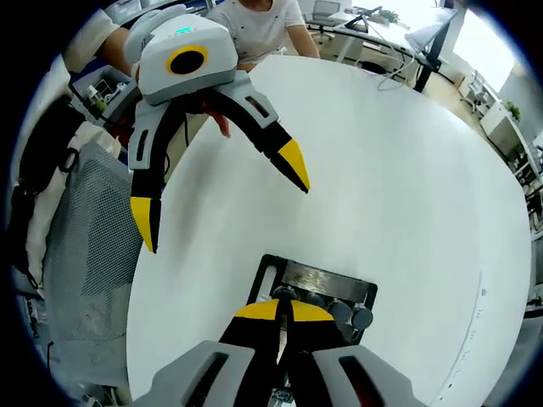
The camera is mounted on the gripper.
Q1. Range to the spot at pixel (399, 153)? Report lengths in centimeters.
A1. Approximately 23.6 centimeters.

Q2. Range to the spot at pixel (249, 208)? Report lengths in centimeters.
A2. Approximately 22.0 centimeters.

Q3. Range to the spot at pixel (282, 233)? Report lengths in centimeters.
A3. Approximately 20.8 centimeters.

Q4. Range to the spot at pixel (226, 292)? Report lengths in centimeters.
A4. Approximately 19.1 centimeters.

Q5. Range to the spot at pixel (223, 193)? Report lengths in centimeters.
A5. Approximately 22.9 centimeters.

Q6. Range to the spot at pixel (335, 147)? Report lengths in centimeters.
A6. Approximately 24.3 centimeters.

